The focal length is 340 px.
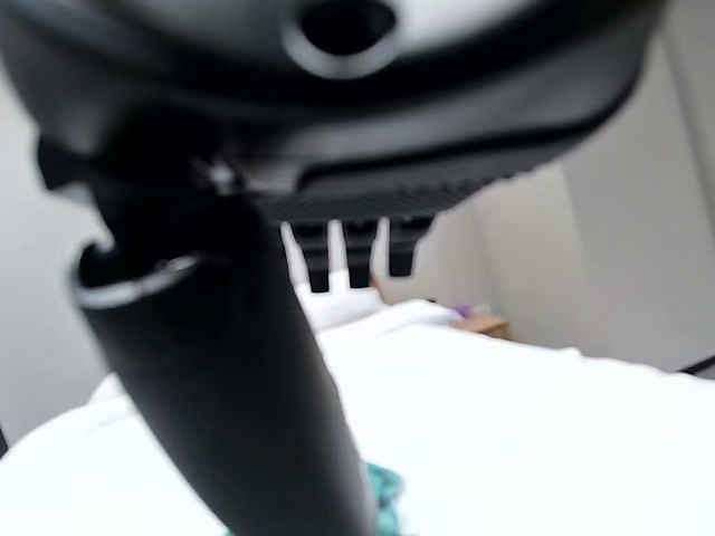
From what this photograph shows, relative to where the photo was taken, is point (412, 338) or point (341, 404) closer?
point (341, 404)

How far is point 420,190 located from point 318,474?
76 millimetres

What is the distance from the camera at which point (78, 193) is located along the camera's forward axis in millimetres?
61

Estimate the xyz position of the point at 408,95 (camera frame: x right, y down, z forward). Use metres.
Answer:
(0.007, -0.025, 0.046)

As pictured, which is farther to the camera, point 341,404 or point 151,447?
point 151,447

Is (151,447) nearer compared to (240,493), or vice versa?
(240,493)

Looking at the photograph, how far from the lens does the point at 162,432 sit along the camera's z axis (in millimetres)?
74

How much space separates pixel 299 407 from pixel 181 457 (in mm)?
30

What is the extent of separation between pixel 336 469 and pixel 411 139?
0.280ft

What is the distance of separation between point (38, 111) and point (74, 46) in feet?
0.05

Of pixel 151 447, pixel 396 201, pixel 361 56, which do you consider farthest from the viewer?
pixel 151 447

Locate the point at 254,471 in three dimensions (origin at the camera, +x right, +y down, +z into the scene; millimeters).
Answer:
(-25, 47, 82)

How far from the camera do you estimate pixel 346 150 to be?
0.05 meters

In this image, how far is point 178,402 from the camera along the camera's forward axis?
0.214ft

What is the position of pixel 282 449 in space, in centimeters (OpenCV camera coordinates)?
(-1.8, 4.2, 8.3)

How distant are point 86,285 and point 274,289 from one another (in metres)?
0.03

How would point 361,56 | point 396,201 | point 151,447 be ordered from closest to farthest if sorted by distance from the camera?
point 361,56 → point 396,201 → point 151,447

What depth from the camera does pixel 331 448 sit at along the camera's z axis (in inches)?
3.55

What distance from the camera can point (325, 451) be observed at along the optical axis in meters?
0.09

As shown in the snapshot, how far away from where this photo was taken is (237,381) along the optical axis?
0.211 ft

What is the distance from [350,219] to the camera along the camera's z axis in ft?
0.27

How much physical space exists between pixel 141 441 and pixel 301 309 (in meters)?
0.90

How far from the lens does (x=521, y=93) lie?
1.88 inches
